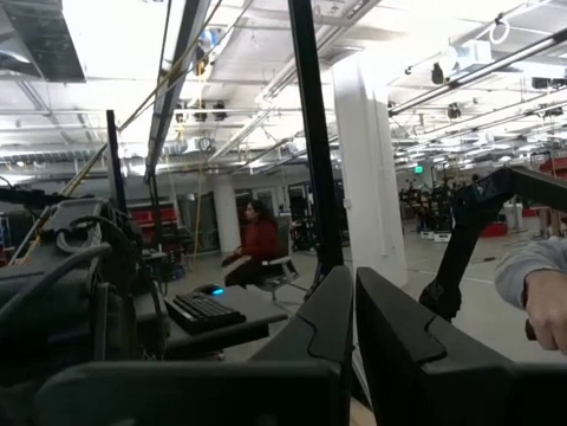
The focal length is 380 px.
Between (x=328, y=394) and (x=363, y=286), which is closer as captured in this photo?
(x=328, y=394)

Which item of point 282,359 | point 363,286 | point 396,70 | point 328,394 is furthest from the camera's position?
point 396,70

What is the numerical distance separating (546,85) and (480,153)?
1.166 m

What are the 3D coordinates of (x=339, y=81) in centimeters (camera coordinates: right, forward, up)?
(56.5, 378.7, 131.3)

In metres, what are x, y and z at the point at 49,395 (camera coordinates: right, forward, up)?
(-0.022, 0.037, -0.017)

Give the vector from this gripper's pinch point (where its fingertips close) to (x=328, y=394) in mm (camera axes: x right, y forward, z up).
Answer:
(-16, -73, 4)

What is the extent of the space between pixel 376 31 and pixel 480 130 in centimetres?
239.4

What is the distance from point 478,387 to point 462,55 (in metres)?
4.699

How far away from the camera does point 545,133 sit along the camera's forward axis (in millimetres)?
4945

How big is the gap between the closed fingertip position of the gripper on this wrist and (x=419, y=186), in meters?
5.429

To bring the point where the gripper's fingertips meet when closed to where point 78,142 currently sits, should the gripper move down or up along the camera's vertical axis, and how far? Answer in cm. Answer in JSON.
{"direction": "up", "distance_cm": 86.4}

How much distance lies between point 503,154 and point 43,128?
583.0 centimetres

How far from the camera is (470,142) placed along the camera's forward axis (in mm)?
5103

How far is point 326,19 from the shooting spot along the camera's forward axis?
10.501 ft

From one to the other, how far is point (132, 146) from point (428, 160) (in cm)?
384.3

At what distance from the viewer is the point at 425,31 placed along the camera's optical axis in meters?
3.753

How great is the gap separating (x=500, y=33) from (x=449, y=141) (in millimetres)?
1606

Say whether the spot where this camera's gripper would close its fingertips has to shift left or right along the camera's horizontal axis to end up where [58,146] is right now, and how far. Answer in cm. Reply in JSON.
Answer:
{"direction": "left", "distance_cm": 267.4}

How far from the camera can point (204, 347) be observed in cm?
103.7

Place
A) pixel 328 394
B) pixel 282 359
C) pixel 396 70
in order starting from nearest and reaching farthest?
1. pixel 328 394
2. pixel 282 359
3. pixel 396 70

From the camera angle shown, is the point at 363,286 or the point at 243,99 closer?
the point at 363,286

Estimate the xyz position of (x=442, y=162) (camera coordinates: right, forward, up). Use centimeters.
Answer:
(222.9, 518.1, 70.4)

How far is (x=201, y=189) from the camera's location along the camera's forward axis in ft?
16.441

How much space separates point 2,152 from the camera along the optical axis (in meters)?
4.656

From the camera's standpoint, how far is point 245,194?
16.981 ft

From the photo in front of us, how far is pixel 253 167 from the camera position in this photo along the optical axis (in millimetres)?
5199
